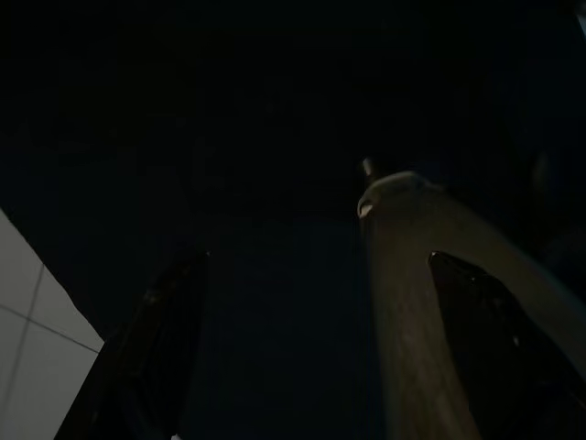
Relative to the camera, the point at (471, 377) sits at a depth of 8 centimetres.
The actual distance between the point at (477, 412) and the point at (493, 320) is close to 2 centimetres.
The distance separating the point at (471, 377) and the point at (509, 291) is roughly 2 centimetres.
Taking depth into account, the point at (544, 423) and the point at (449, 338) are 3 centimetres apart.
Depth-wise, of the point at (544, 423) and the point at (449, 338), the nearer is the point at (544, 423).
